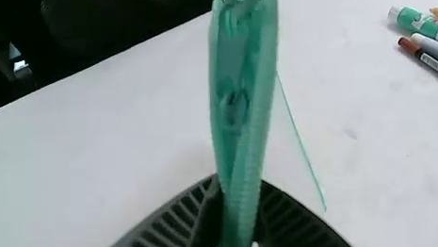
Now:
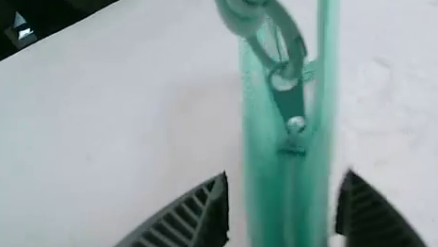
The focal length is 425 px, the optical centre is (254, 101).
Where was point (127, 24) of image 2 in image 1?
[124, 75]
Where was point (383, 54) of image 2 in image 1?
[351, 126]
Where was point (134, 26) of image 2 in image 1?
[131, 77]
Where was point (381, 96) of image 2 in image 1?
[348, 164]
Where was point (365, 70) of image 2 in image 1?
[335, 139]
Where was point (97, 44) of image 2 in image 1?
[95, 92]
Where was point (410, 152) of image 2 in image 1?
[370, 215]
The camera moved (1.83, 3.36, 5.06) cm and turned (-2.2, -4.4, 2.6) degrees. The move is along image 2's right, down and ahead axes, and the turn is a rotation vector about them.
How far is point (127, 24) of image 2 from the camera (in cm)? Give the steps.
Match in image 1: (124, 75)
Lens distortion: small
With the camera's turn undone = (124, 75) rotated by (2.2, 4.4, -2.6) degrees = (157, 64)
Disparity in y = 64 - 24 = 40 px
Pixels from centre = 64 - 101 = -37 px
Depth = (focal length * move down - pixels from centre * move ahead) / disparity = (425 * 3.36 - (-37) * 5.06) / 40 = (1428 - (-187.22)) / 40 = 1615.22 / 40 = 40.4 cm
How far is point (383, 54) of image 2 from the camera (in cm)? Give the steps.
Match in image 1: (351, 126)
Lens distortion: small
With the camera's turn undone = (351, 126) rotated by (2.2, 4.4, -2.6) degrees = (387, 105)
Disparity in y = 105 - 54 = 51 px
Pixels from centre = 105 - 101 = 4 px
Depth = (focal length * move down - pixels from centre * move ahead) / disparity = (425 * 3.36 - 4 * 5.06) / 51 = (1428 - 20.24) / 51 = 1407.76 / 51 = 27.6 cm
